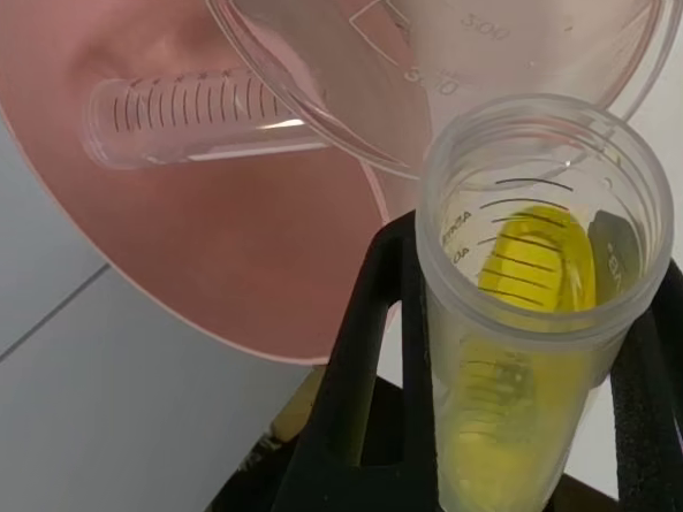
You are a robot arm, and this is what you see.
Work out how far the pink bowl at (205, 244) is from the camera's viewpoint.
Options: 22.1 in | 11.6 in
11.6 in
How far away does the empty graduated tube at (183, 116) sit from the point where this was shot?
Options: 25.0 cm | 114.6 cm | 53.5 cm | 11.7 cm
25.0 cm
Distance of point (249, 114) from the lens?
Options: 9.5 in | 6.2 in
9.5 in
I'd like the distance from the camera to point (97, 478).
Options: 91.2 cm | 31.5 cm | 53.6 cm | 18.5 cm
53.6 cm
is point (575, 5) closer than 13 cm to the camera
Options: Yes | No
No
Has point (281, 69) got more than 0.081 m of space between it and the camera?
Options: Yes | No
Yes
